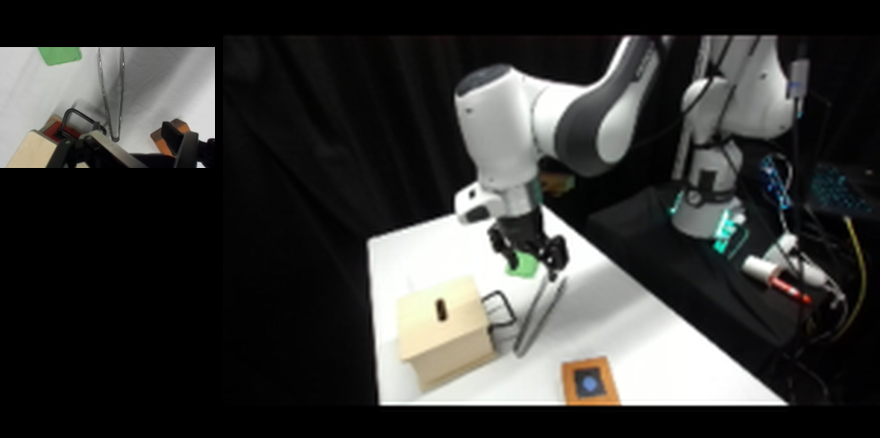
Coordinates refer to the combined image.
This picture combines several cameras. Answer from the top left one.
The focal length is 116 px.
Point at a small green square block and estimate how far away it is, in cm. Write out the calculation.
Pixel: (60, 55)
Endpoints: (41, 56), (80, 56)
Size in pixels = 80 - 41 = 39 px
Real size ≈ 8.8 cm
Depth = focal length × real size / size in pixels = 116 × 8.8 / 39 = 26.2 cm
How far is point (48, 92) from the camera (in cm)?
29.6
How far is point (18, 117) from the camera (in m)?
0.305
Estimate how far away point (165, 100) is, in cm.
31.7
